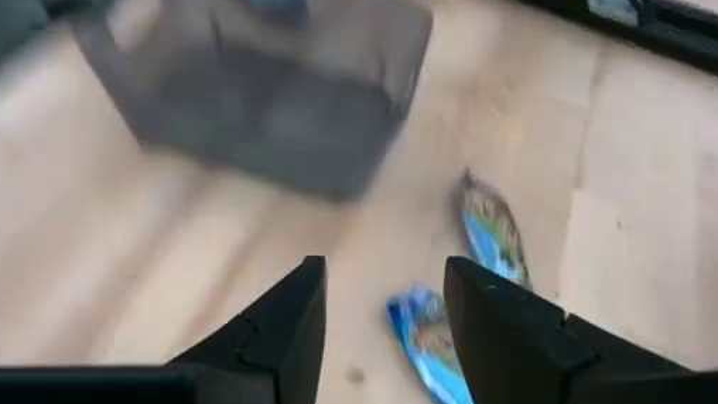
measured depth of the point at x=246, y=26 (inches): 14.9
measured depth of the point at x=105, y=31 (inches): 10.7
measured depth of the point at x=281, y=286 (inches): 3.3
measured depth of the point at x=290, y=65 (inches): 14.6
measured depth of the point at x=207, y=262 (inches): 10.9
measured depth of the point at x=265, y=10 (inches): 14.8
distance from the point at x=281, y=286 to the point at x=246, y=26 (inches): 13.7
the point at x=267, y=216 depth (from camera) (inches): 11.7
